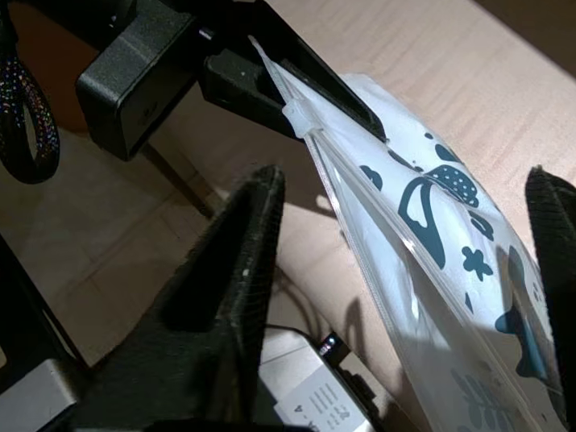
**Question:** I want to know how far the surface at x=476, y=104 is from the surface at x=50, y=263. (Unit: feet) Roughly is fine.
**Answer:** 4 ft

**Question:** The surface at x=476, y=104 or the surface at x=80, y=208: which one is nearer the camera?
**Answer:** the surface at x=476, y=104

**Question:** The surface at x=50, y=263 and the surface at x=350, y=333: which of them is farther from the lens?
**Answer:** the surface at x=50, y=263

**Question:** Work out how far the surface at x=104, y=211 is from the camera's viewpoint. (Unit: feet) Roughly is fine.
**Answer:** 4 ft

**Question:** Range to the surface at x=209, y=122 (feet)? Roughly is fine.
**Answer:** 1 ft

